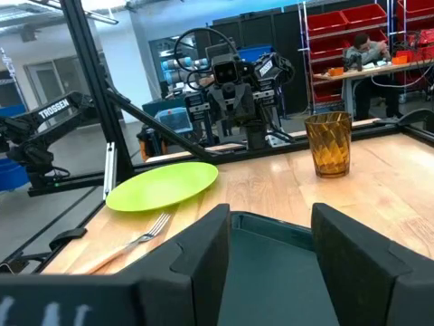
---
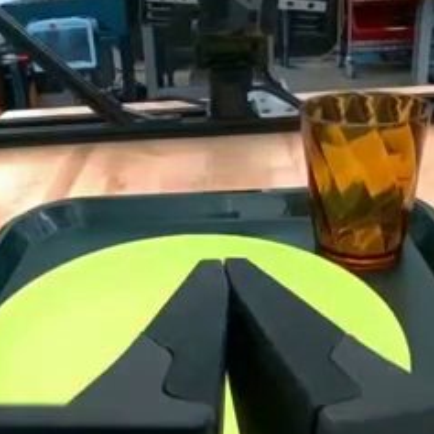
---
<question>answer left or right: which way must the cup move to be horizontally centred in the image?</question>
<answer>left</answer>
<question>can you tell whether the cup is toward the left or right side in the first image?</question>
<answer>right</answer>
